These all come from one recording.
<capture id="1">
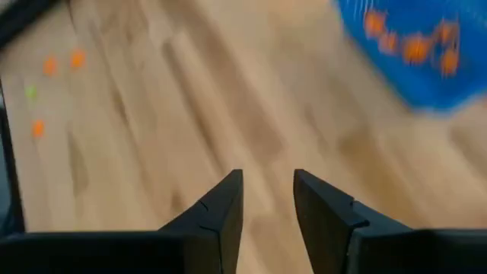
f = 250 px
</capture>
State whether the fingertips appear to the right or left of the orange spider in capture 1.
left
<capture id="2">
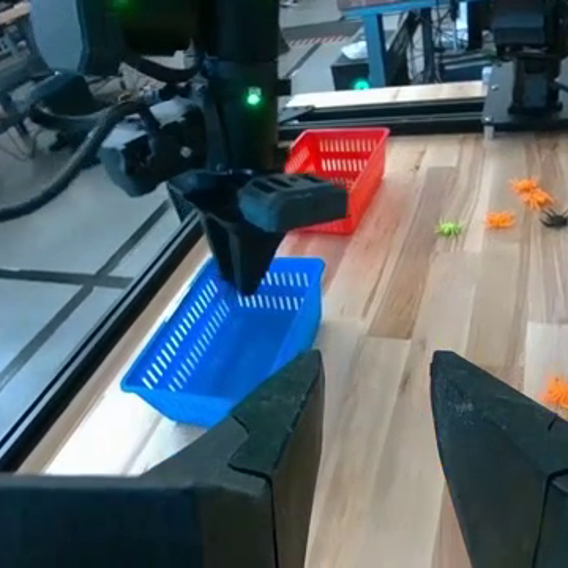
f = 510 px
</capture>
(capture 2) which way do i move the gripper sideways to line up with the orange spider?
right
